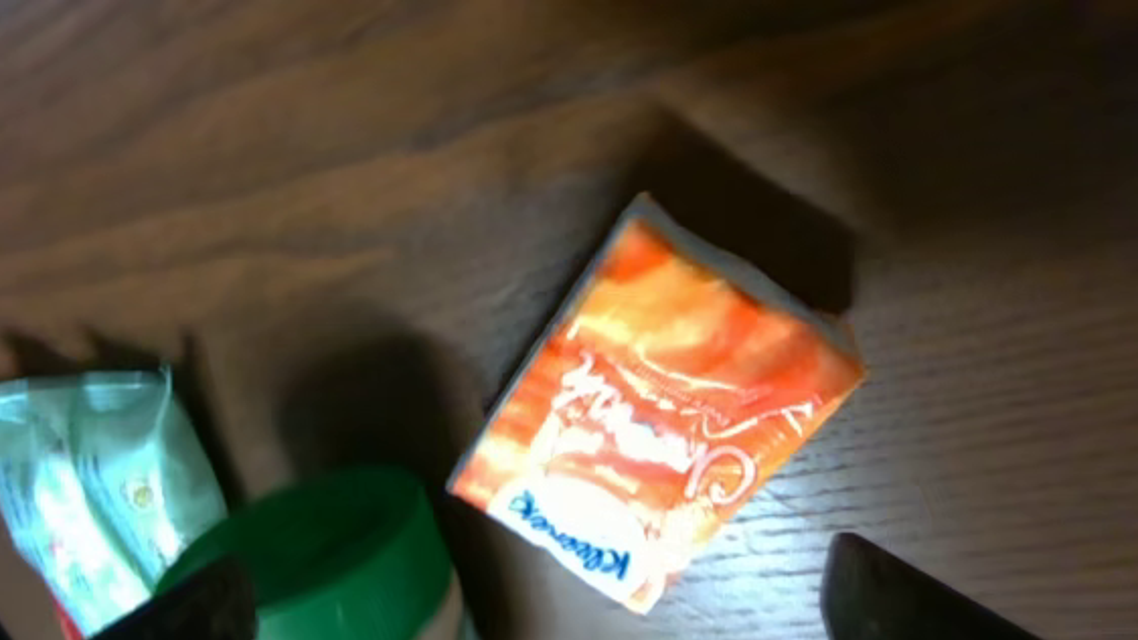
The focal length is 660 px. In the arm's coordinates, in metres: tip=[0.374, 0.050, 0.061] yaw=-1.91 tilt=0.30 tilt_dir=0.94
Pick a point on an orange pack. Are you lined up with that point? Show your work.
Orange pack: at (663, 424)
Going straight down, the gripper lands at: (584, 469)
Offset right in the picture ~ 0.015 m
Offset up in the picture ~ 0.012 m
Picture right, in the arm's axes = (cos(yaw), sin(yaw)) = (cos(-1.91), sin(-1.91)) = (-0.333, -0.943)
Picture up, in the arm's axes = (-sin(yaw), cos(yaw)) = (0.943, -0.333)
Move = offset right * picture right + offset up * picture up = 0.015 * (-0.333, -0.943) + 0.012 * (0.943, -0.333) = (0.006, -0.018) m
Goal = tip + move = (0.374, 0.050) + (0.006, -0.018) = (0.380, 0.032) m
Distance to move = sqrt(0.006**2 + (-0.018)**2) = 0.019 m
Lined up (within 0.02 m)? 0.019 < 0.02, so yes
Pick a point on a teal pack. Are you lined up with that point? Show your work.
Teal pack: at (75, 487)
Going straight down, the gripper lands at: (584, 469)
Offset right in the picture ~ -0.148 m
Offset up in the picture ~ -0.032 m
Picture right, in the arm's axes = (cos(yaw), sin(yaw)) = (cos(-1.91), sin(-1.91)) = (-0.333, -0.943)
Picture up, in the arm's axes = (-sin(yaw), cos(yaw)) = (0.943, -0.333)
Move = offset right * picture right + offset up * picture up = -0.148 * (-0.333, -0.943) + (-0.032) * (0.943, -0.333) = (0.019, 0.150) m
Goal = tip + move = (0.374, 0.050) + (0.019, 0.150) = (0.393, 0.200) m
Distance to move = sqrt(0.019**2 + 0.150**2) = 0.151 m
Lined up (within 0.02 m)? 0.151 >= 0.02, so no
